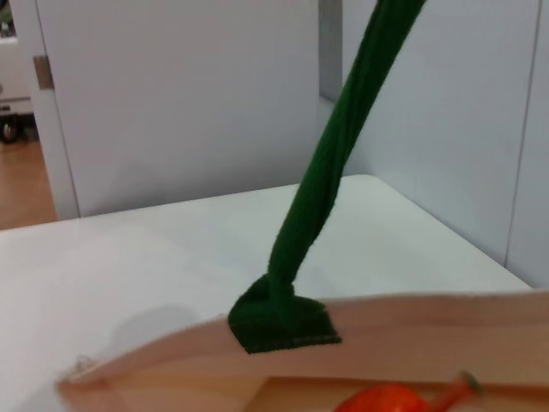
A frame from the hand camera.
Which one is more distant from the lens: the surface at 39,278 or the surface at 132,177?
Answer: I'd go with the surface at 132,177.
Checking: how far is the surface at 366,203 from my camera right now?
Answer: Estimated at 70.7cm.
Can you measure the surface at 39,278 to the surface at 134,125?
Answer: Close to 25.3cm.
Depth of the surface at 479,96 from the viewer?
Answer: The camera is 54.3cm from the surface at 479,96.
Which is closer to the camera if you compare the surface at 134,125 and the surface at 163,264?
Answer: The surface at 163,264 is closer to the camera.
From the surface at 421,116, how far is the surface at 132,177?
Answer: About 40.7cm.
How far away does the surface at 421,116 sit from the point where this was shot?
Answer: Approximately 64.9cm.
